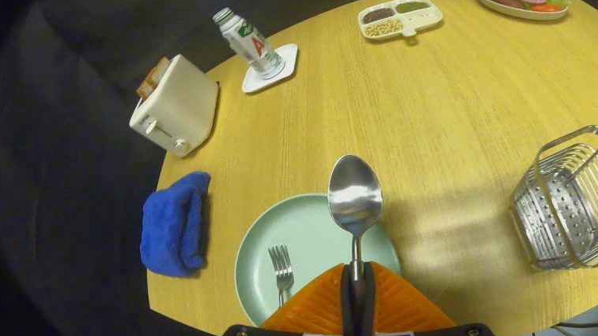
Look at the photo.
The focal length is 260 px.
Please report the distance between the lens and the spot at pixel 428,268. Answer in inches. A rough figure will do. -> 8in
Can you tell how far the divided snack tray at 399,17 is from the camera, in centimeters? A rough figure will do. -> 40cm
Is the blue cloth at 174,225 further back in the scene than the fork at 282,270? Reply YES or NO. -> YES
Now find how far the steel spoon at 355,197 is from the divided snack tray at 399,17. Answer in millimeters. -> 464mm
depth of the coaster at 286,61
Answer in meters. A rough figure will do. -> 0.52m
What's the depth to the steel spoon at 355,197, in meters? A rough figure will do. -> 0.15m
